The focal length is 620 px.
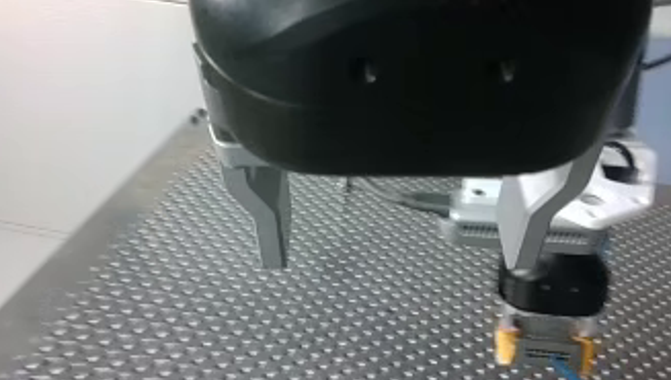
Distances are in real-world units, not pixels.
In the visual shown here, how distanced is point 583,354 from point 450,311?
181 millimetres

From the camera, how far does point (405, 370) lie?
516 mm

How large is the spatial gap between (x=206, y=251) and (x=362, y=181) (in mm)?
242

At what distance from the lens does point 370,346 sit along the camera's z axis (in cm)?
53.7

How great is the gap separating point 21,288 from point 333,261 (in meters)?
0.290

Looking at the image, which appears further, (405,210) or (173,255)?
(405,210)

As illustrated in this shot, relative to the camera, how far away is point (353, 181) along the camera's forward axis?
0.794 meters

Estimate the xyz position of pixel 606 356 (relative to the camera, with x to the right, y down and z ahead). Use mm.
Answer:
(244, 150, 551)

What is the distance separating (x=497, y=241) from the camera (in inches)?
12.83

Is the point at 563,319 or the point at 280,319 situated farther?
the point at 280,319

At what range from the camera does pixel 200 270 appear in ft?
1.997

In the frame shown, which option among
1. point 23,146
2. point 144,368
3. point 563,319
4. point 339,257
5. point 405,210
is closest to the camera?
point 563,319

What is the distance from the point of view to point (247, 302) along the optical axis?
0.573m

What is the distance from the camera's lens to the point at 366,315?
57.2 cm

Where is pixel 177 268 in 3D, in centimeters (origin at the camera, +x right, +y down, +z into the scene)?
(-15.4, 7.6, 60.8)

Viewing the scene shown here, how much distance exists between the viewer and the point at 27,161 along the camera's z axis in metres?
1.658

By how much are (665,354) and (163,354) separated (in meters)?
0.448
